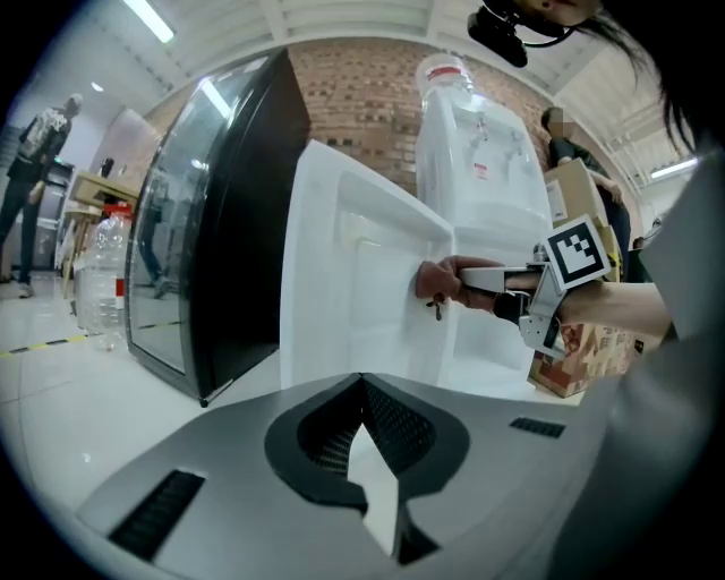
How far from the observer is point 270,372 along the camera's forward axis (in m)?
0.443

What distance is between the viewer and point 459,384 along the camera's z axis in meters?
0.378

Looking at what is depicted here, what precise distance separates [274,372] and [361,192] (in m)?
0.526

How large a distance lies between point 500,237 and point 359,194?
0.325m

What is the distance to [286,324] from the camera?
123 mm

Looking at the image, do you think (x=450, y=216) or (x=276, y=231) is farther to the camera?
(x=276, y=231)

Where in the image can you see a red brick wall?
(368,102)

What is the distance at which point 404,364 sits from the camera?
10.76 inches

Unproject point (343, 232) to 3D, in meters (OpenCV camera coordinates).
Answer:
(-0.022, -0.062, 0.184)

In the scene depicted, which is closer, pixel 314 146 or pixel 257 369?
pixel 314 146

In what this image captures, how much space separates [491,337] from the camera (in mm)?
470

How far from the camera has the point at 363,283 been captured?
0.207 m

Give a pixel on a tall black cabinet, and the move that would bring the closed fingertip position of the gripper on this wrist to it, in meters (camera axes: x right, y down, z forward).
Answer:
[225,215], offset (-0.307, -0.210, 0.186)

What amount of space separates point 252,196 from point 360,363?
0.473 metres

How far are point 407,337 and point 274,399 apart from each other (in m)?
0.235

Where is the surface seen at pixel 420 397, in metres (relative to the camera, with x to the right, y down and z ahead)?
(0.028, 0.053, 0.073)

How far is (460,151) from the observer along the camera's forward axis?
0.295 metres

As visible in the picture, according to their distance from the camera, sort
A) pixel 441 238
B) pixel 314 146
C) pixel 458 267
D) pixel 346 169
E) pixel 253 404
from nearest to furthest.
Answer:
1. pixel 253 404
2. pixel 314 146
3. pixel 346 169
4. pixel 458 267
5. pixel 441 238

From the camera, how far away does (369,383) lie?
92 mm
